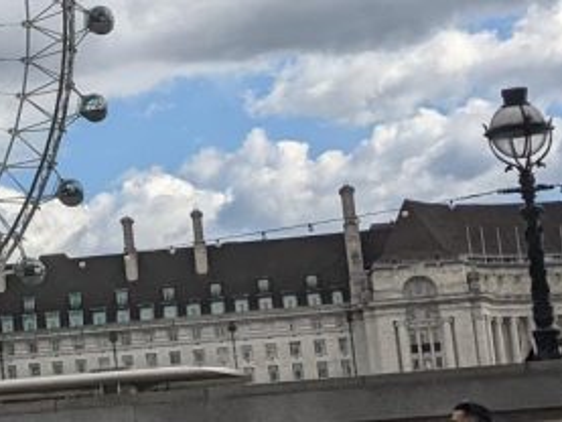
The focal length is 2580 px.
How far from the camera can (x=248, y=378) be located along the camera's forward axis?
36.4 meters

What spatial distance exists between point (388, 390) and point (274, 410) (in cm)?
126

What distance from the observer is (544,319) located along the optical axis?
79.2 feet

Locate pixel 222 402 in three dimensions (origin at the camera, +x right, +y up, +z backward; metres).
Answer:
(-0.61, -1.98, -26.80)

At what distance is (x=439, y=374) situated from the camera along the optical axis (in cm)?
2571

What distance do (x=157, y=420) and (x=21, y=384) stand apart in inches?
352

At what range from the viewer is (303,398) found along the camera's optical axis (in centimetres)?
2630

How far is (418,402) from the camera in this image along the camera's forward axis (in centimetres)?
2582

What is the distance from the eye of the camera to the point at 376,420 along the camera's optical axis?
26.0m

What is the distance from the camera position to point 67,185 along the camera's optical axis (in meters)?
60.2

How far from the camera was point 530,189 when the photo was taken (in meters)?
23.9

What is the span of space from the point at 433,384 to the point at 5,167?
35.9m

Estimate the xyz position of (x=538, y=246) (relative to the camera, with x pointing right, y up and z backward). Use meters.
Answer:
(2.32, -0.32, -24.00)

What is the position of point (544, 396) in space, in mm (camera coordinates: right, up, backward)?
(2496, -1776, -25256)

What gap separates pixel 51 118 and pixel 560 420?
116 feet

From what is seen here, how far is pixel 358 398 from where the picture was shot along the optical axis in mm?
26024

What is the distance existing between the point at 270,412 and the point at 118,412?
251 centimetres

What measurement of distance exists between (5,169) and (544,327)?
3749cm
